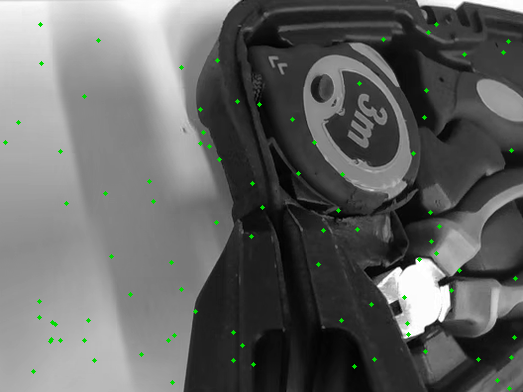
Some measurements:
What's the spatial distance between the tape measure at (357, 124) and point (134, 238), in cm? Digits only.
7.3
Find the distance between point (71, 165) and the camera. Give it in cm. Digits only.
11.1
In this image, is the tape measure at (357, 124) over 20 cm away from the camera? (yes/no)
No
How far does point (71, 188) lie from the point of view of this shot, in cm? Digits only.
10.9
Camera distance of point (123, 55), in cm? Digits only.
12.7
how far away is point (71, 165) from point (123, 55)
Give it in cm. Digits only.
4.2
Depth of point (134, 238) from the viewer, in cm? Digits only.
11.2
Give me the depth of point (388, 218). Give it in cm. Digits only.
11.8
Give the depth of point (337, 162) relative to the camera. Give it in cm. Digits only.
10.6
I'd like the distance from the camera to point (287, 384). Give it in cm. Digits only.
6.6
